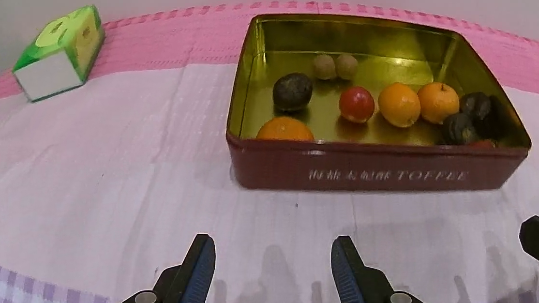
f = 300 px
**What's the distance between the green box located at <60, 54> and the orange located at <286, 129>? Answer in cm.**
28.6 cm or so.

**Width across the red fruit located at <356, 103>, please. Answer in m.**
Approximately 0.030 m.

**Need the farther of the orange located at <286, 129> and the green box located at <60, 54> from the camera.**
The green box lies farther out.

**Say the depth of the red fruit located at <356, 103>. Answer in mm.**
226 mm, roughly.

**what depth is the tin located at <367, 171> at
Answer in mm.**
About 186 mm from the camera.

